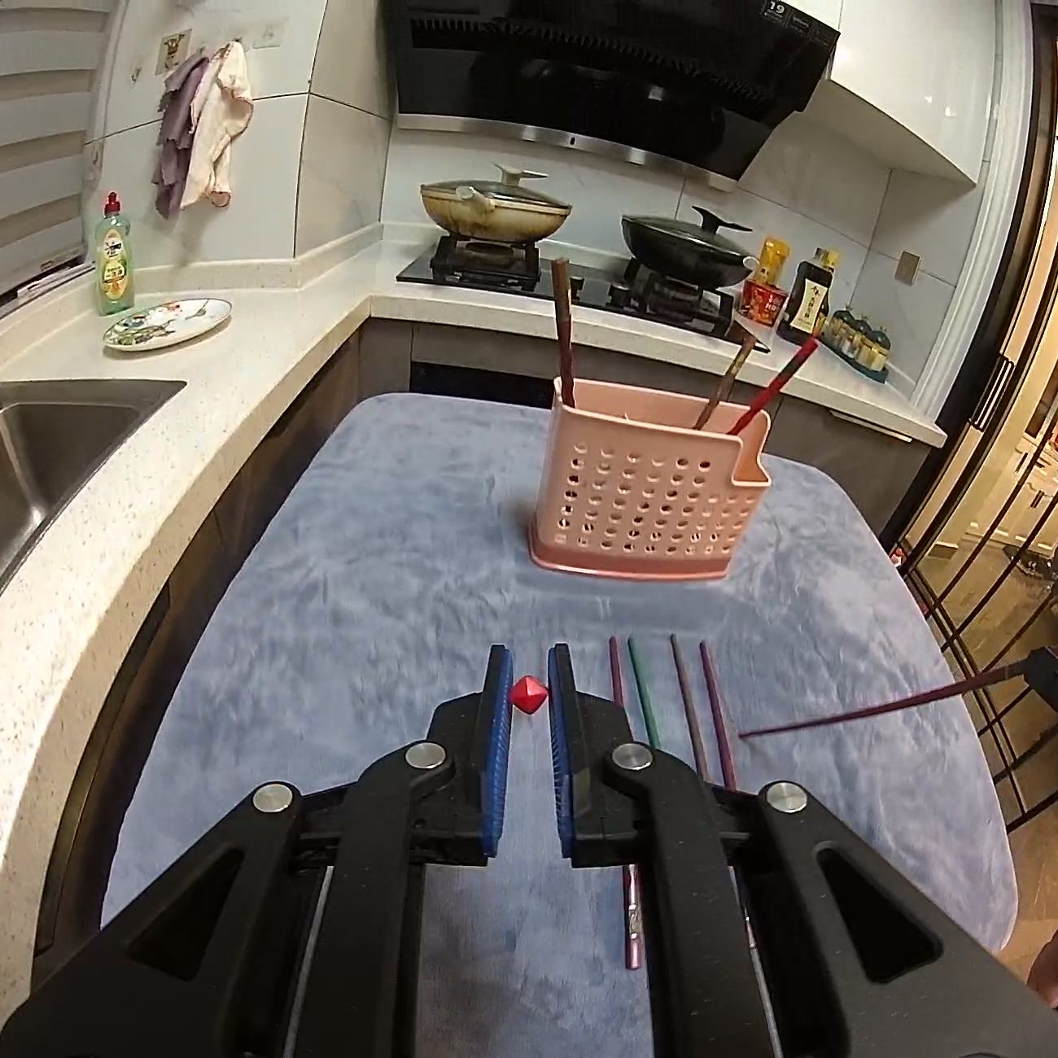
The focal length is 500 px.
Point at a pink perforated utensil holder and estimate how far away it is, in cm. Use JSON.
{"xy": [646, 481], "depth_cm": 36.1}
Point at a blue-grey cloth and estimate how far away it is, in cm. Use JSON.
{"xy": [382, 570], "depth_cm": 38.5}
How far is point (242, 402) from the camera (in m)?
0.42
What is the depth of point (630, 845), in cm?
6.3
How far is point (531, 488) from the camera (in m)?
0.50
